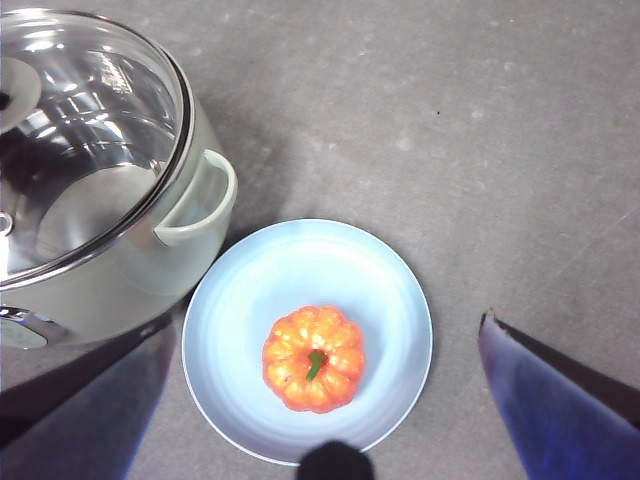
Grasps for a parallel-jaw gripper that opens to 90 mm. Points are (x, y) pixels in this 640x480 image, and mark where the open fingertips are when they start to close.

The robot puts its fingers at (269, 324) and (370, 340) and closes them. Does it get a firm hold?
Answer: Yes

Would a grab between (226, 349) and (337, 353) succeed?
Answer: No

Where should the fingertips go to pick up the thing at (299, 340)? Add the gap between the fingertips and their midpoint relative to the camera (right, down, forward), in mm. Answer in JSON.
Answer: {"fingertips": [[257, 380], [370, 344]], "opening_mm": 90, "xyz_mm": [-10, 95, 347]}

